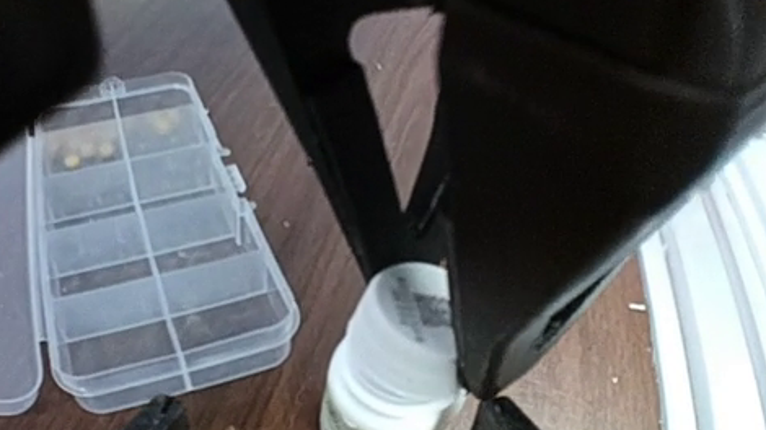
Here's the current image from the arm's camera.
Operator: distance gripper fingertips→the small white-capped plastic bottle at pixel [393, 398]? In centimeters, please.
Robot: 1.3cm
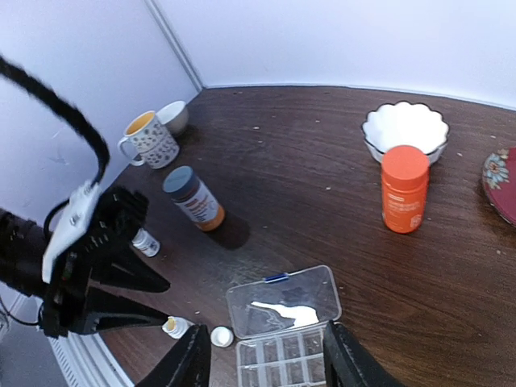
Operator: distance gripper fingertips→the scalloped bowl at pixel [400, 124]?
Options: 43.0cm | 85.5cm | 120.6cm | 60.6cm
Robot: 43.0cm
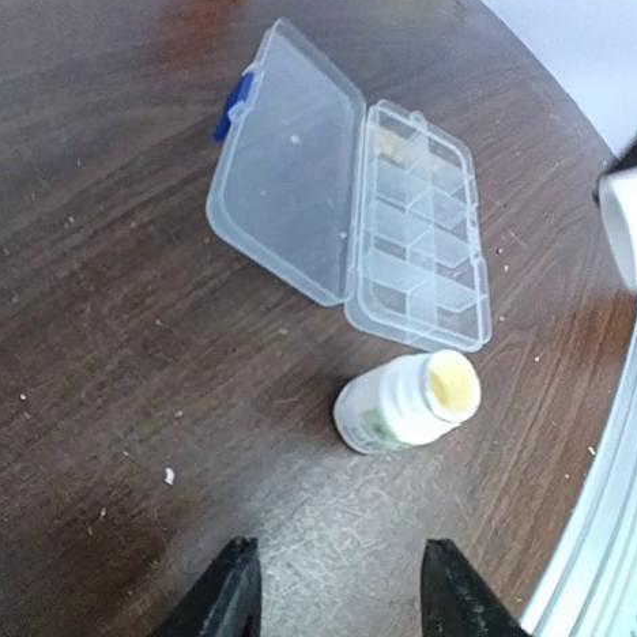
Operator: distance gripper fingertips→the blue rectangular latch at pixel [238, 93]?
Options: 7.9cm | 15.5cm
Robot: 15.5cm
